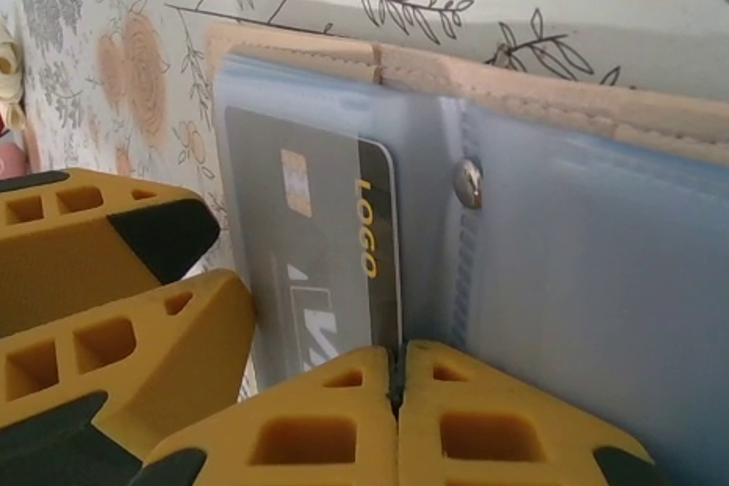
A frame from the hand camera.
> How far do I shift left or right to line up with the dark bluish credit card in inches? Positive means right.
-0.5
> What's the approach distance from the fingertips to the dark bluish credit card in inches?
0.7
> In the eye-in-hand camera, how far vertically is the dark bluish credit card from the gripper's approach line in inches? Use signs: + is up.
0.9
